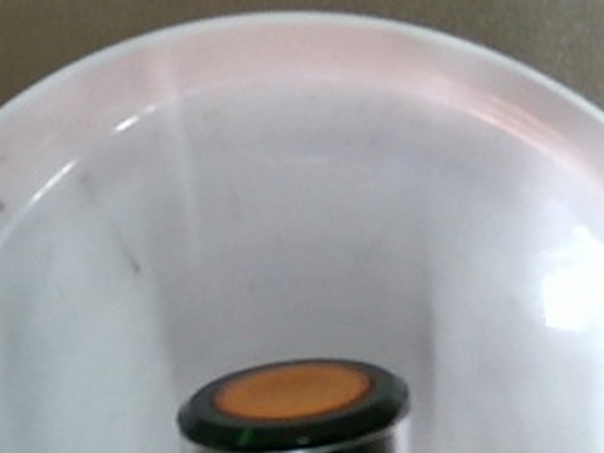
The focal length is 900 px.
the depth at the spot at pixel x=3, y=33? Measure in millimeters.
The camera is 182 mm from the spot at pixel x=3, y=33.
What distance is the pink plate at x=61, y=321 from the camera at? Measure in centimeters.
Around 18.2 cm.
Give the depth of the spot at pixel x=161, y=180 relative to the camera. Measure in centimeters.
I'd say 17.6 cm.
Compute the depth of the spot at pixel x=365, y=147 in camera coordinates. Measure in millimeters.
Somewhere near 170 mm.
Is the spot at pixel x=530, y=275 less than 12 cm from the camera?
nope
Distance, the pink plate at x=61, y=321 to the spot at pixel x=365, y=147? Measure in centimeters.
Approximately 7.0 cm.
